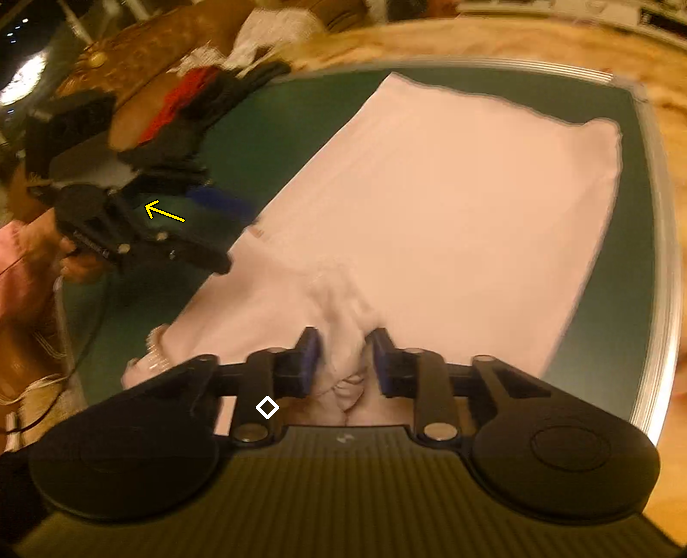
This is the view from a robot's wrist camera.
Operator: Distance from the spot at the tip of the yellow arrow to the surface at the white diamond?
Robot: Around 45.2cm, point to point.
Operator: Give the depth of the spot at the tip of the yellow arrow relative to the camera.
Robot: About 40.2cm.
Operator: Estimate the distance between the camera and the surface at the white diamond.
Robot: Close to 6.9cm.
